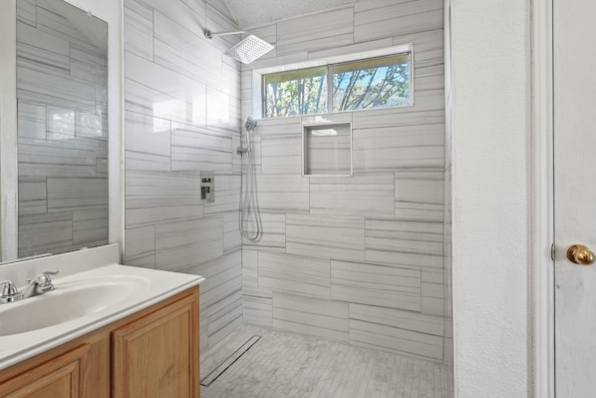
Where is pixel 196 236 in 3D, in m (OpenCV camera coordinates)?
(-0.74, 0.28, 2.18)

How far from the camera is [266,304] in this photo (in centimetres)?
264

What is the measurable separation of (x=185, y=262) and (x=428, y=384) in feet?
5.87

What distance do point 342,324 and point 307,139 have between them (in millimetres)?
1547

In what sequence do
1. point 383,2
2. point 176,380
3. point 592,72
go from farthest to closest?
1. point 383,2
2. point 176,380
3. point 592,72

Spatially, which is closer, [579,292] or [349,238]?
[579,292]

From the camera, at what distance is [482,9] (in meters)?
1.00

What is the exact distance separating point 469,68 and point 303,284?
1.98 metres

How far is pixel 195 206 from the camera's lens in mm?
2164

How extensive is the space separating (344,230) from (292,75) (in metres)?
1.45

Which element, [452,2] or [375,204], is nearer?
[452,2]

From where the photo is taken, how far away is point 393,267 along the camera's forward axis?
7.33 feet

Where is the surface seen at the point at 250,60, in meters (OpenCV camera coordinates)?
(-0.37, -1.09, 2.32)

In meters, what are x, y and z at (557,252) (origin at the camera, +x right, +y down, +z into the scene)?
(0.84, 0.17, 0.97)

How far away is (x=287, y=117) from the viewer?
2.51 metres

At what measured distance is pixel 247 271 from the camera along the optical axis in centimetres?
270

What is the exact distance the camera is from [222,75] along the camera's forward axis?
244cm

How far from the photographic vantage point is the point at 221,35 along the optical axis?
2.35 metres

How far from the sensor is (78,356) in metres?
0.90

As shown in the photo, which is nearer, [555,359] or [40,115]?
[555,359]

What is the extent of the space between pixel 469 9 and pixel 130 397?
1.81 m

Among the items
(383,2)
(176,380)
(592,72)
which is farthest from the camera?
(383,2)

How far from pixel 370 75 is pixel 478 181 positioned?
1656 millimetres
